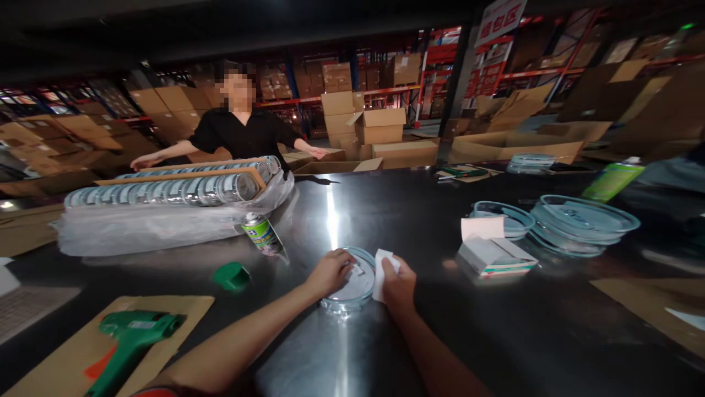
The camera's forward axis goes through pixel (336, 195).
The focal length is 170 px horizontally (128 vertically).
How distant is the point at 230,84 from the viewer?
40.31 inches

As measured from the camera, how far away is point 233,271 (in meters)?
0.430

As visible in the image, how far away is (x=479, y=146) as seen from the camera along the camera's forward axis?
1383 mm

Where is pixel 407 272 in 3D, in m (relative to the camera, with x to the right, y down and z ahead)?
(0.133, 0.192, 0.325)

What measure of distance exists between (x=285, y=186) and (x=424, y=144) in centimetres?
176.8

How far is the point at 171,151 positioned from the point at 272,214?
81.6 cm

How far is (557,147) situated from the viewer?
3.905ft

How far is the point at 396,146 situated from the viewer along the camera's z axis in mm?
1936

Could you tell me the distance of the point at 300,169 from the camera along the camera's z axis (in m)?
2.338

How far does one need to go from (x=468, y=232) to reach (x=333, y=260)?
351mm

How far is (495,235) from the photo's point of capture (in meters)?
0.437

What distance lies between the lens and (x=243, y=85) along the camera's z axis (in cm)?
113.6

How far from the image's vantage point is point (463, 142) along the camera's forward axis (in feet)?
5.052

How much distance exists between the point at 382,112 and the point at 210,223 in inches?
85.78

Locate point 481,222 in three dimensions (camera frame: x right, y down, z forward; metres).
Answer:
(0.362, 0.091, 0.430)

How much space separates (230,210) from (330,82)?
7253mm

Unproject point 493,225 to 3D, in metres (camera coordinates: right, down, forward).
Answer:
(0.395, 0.099, 0.433)
